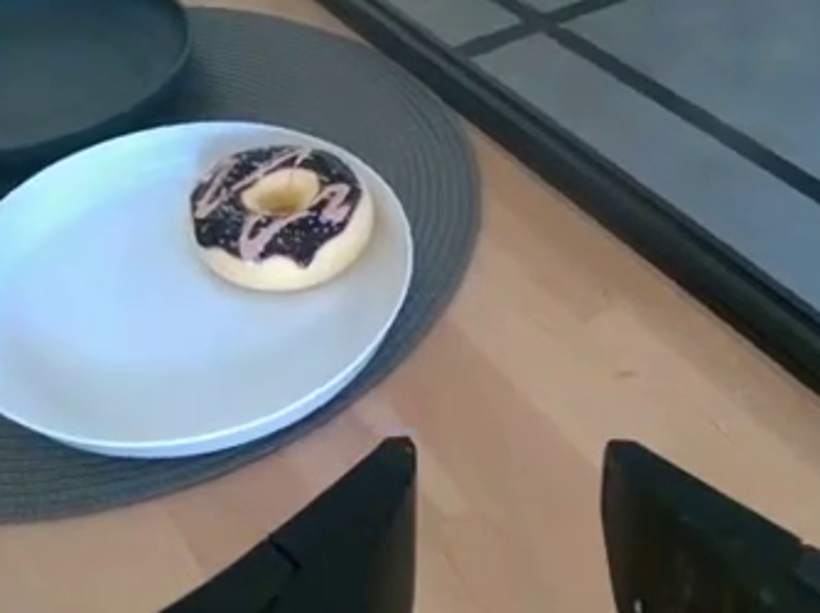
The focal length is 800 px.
Prompt: To get to the chocolate-iced donut, must the white plate at pixel [150, 361] move right or left in the picture?
Response: right

Prompt: In the direction the gripper is pointing, would moving 50 centimeters take the fingertips beyond the chocolate-iced donut? Reply YES or NO.
Response: YES.

Prompt: Starting from the white plate at pixel [150, 361], which way in the image do you go to reach the chocolate-iced donut: up or down?
Response: up

